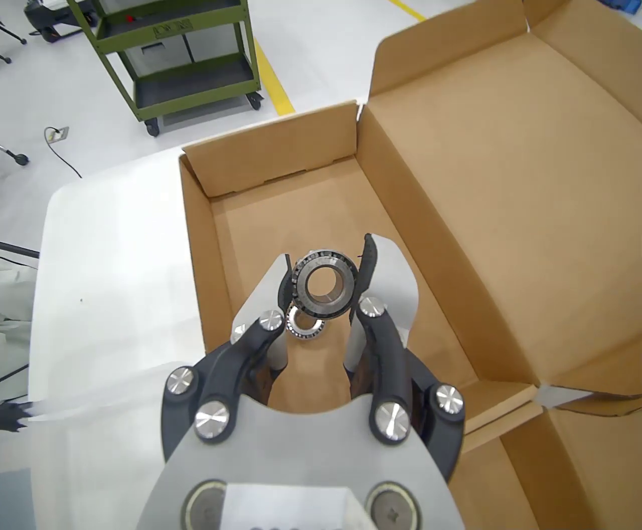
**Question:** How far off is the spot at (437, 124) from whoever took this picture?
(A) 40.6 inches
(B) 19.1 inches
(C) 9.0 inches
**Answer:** C

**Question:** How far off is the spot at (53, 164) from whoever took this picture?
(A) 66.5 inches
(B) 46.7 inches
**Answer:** B

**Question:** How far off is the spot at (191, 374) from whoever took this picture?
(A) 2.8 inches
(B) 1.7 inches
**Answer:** A

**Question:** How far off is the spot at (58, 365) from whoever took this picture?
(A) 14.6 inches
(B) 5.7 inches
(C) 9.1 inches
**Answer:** C

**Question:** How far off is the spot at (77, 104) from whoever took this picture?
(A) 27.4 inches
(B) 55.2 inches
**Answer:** B

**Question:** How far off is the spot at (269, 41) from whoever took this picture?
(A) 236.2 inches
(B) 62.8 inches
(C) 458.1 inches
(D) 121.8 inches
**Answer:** B

